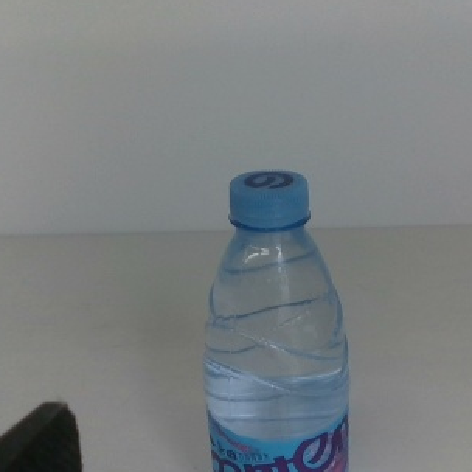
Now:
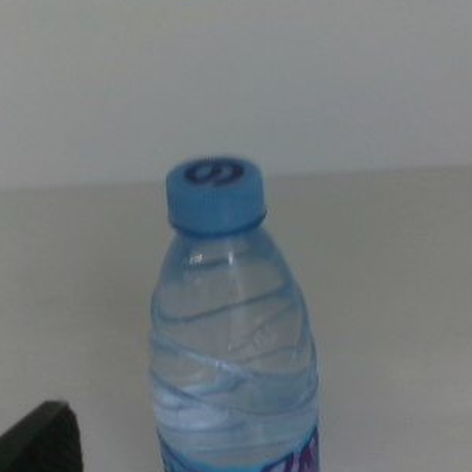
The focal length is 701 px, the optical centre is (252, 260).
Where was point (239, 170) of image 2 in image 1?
[290, 179]
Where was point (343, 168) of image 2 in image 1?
[373, 221]
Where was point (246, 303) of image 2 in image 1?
[290, 291]
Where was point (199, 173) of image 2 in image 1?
[257, 180]
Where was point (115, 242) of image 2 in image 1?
[163, 279]
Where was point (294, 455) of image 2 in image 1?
[327, 435]
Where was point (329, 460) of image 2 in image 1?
[358, 462]
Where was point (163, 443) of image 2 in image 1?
[213, 421]
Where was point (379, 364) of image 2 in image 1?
[404, 385]
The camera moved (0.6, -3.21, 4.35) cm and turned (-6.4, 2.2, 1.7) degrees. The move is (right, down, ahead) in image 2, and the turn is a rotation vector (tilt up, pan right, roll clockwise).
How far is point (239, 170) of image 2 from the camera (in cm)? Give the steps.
Match in image 1: (290, 179)
Lens distortion: small
With the camera's turn undone = (290, 179) rotated by (6.4, -2.2, -1.7) degrees = (260, 98)
Parallax in y = 98 − 170 = -72 px
Pixels from centre = 98 − 260 = -162 px
Depth = (focal length × move down − pixels from centre × move ahead) ÷ parallax = (701 × (-3.21) − (-162) × 4.35) ÷ (-72) = (-2250.21 − (-704.7)) ÷ (-72) = -1545.51 ÷ (-72) = 21.5 cm
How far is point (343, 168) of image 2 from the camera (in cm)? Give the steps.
Match in image 1: (373, 221)
Lens distortion: small
With the camera's turn undone = (373, 221) rotated by (6.4, -2.2, -1.7) degrees = (344, 139)
Parallax in y = 139 − 168 = -29 px
Pixels from centre = 139 − 260 = -121 px
Depth = (focal length × move down − pixels from centre × move ahead) ÷ parallax = (701 × (-3.21) − (-121) × 4.35) ÷ (-29) = (-2250.21 − (-526.35)) ÷ (-29) = -1723.86 ÷ (-29) = 59.4 cm
